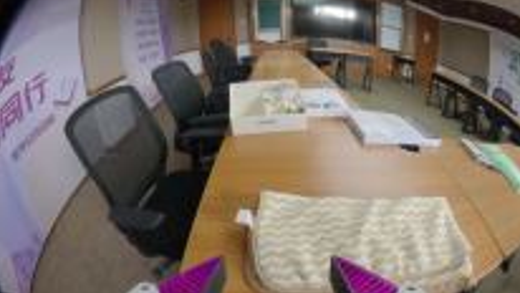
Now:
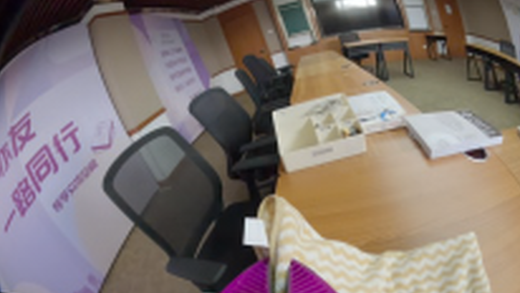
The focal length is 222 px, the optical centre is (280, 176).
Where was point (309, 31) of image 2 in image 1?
[279, 29]
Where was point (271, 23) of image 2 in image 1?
[245, 14]
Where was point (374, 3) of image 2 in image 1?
[353, 17]
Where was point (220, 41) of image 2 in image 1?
[193, 21]
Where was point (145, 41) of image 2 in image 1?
[126, 6]
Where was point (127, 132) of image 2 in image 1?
[87, 92]
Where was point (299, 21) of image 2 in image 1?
[273, 18]
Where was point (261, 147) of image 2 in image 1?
[209, 121]
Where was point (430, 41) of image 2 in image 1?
[397, 63]
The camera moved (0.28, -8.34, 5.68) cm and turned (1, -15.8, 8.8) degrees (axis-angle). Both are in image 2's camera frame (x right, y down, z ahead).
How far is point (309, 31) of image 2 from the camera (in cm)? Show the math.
Match in image 1: (279, 29)
Lens distortion: too large to triangulate
Depth by eye ~ 451.2 cm
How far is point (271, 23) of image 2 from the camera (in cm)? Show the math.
Match in image 1: (245, 14)
Lens distortion: too large to triangulate
Depth by eye ~ 446.2 cm
